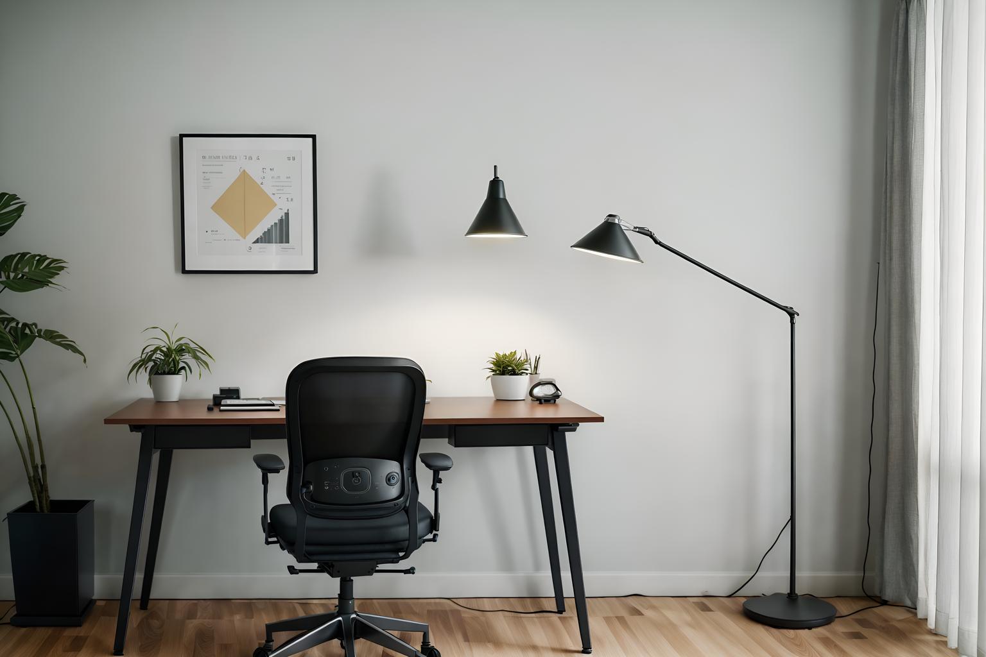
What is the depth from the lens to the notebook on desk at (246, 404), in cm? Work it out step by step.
Opposite edges: (219, 405), (281, 404)
True size across the line of sight ~ 22.5 cm
Apparent size = sqrt((281 - 219)**2 + (405 - 404)**2) = 62 px
Focal length ~ 740 px
Depth = focal length * true size / apparent size = 740 * 22.5 / 62 = 268.5 cm
